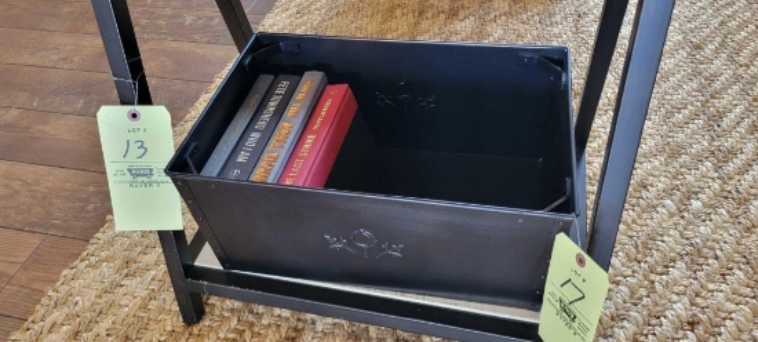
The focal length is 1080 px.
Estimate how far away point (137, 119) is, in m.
1.03
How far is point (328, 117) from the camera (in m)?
1.16
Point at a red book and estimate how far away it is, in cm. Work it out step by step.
Location: (321, 138)
Opposite edges: (298, 185), (346, 84)
Apparent span = √((346 − 298)² + (185 − 84)²) = 112 px
Actual span ≈ 11.8 cm
Depth = focal length × actual span / apparent span = 1080 × 11.8 / 112 = 113.8 cm
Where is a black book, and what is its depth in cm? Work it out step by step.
Location: (259, 128)
Opposite edges: (230, 178), (291, 75)
Apparent span = √((291 − 230)² + (178 − 75)²) = 120 px
Actual span ≈ 12.6 cm
Depth = focal length × actual span / apparent span = 1080 × 12.6 / 120 = 113.4 cm
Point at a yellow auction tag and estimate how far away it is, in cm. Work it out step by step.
Location: (139, 167)
Opposite edges: (127, 106), (152, 229)
Apparent span = √((152 − 127)² + (229 − 106)²) = 126 px
Actual span ≈ 12.1 cm
Depth = focal length × actual span / apparent span = 1080 × 12.1 / 126 = 103.7 cm
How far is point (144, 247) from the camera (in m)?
1.30
